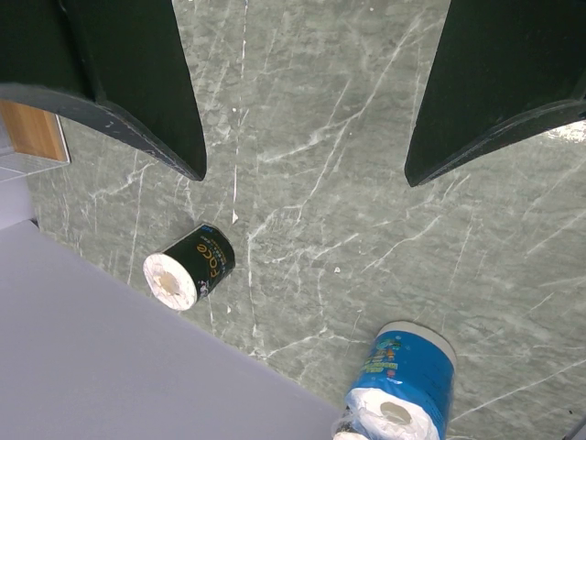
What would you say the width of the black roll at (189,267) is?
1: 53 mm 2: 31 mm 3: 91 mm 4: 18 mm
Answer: 3
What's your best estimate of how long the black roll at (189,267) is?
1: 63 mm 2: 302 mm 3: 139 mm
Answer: 3
